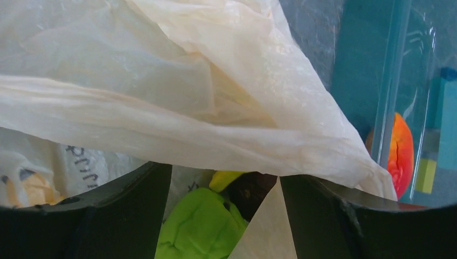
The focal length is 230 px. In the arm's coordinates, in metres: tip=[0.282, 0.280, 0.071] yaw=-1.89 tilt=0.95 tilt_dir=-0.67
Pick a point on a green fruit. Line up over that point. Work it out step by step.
Green fruit: pixel (196, 221)
Going straight down, the gripper lands at: (225, 157)
Error right in the image ≈ -0.009 m
Error up in the image ≈ -0.053 m
Image right, in the arm's axes = (cos(yaw), sin(yaw)) = (cos(-1.89), sin(-1.89)) = (-0.314, -0.949)
Image up, in the arm's axes = (-sin(yaw), cos(yaw)) = (0.949, -0.314)
Move = error right * image right + error up * image up = -0.009 * (-0.314, -0.949) + (-0.053) * (0.949, -0.314) = (-0.047, 0.025) m
Goal = tip + move = (0.282, 0.280) + (-0.047, 0.025) = (0.235, 0.305) m
Distance to move = sqrt((-0.047)^2 + 0.025^2) = 0.053 m
Lined up before moving (within 0.02 m)? 0.053 >= 0.02, so no
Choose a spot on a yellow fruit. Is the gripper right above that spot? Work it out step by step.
Yellow fruit: pixel (226, 179)
Going straight down, the gripper lands at: (225, 157)
Error right in the image ≈ 0.017 m
Error up in the image ≈ -0.024 m
Image right, in the arm's axes = (cos(yaw), sin(yaw)) = (cos(-1.89), sin(-1.89)) = (-0.314, -0.949)
Image up, in the arm's axes = (-sin(yaw), cos(yaw)) = (0.949, -0.314)
Move = error right * image right + error up * image up = 0.017 * (-0.314, -0.949) + (-0.024) * (0.949, -0.314) = (-0.028, -0.009) m
Goal = tip + move = (0.282, 0.280) + (-0.028, -0.009) = (0.254, 0.271) m
Distance to move = sqrt((-0.028)^2 + (-0.009)^2) = 0.029 m
Lined up (within 0.02 m)? 0.029 >= 0.02, so no
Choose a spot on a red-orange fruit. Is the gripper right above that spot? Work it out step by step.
Red-orange fruit: pixel (400, 154)
Going straight down, the gripper lands at: (225, 157)
Error right in the image ≈ 0.215 m
Error up in the image ≈ -0.011 m
Image right, in the arm's axes = (cos(yaw), sin(yaw)) = (cos(-1.89), sin(-1.89)) = (-0.314, -0.949)
Image up, in the arm's axes = (-sin(yaw), cos(yaw)) = (0.949, -0.314)
Move = error right * image right + error up * image up = 0.215 * (-0.314, -0.949) + (-0.011) * (0.949, -0.314) = (-0.078, -0.201) m
Goal = tip + move = (0.282, 0.280) + (-0.078, -0.201) = (0.204, 0.079) m
Distance to move = sqrt((-0.078)^2 + (-0.201)^2) = 0.216 m
Lined up (within 0.02 m)? 0.216 >= 0.02, so no
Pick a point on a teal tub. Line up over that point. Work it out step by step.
Teal tub: pixel (366, 70)
Going straight down, the gripper lands at: (225, 157)
Error right in the image ≈ 0.223 m
Error up in the image ≈ 0.090 m
Image right, in the arm's axes = (cos(yaw), sin(yaw)) = (cos(-1.89), sin(-1.89)) = (-0.314, -0.949)
Image up, in the arm's axes = (-sin(yaw), cos(yaw)) = (0.949, -0.314)
Move = error right * image right + error up * image up = 0.223 * (-0.314, -0.949) + 0.090 * (0.949, -0.314) = (0.015, -0.240) m
Goal = tip + move = (0.282, 0.280) + (0.015, -0.240) = (0.297, 0.040) m
Distance to move = sqrt(0.015^2 + (-0.240)^2) = 0.240 m
Lined up before moving (within 0.02 m)? 0.240 >= 0.02, so no
